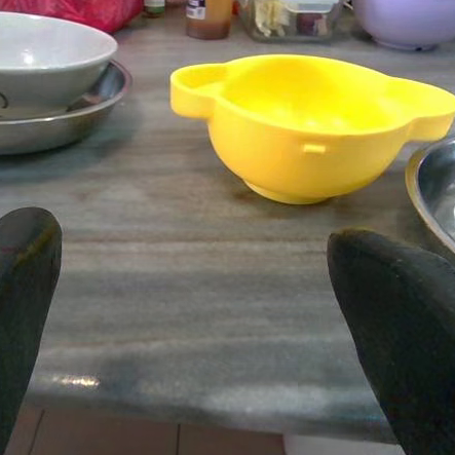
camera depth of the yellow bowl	26 centimeters
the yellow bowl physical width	11 centimeters
